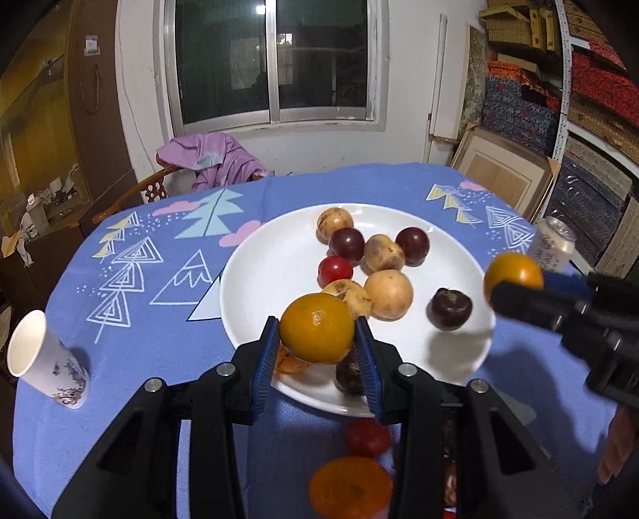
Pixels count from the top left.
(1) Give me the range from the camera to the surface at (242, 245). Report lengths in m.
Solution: 0.245 meters.
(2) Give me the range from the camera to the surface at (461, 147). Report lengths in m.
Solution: 1.160 meters.
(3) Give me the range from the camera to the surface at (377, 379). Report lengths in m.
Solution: 0.077 meters.
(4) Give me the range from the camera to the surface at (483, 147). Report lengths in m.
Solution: 1.013 meters.
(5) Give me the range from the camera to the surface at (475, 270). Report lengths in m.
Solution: 0.218 meters.
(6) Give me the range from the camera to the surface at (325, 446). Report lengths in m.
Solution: 0.134 meters.
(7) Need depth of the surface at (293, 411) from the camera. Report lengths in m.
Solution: 0.155 meters.
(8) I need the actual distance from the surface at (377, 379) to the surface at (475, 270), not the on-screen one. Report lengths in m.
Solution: 0.206 meters.
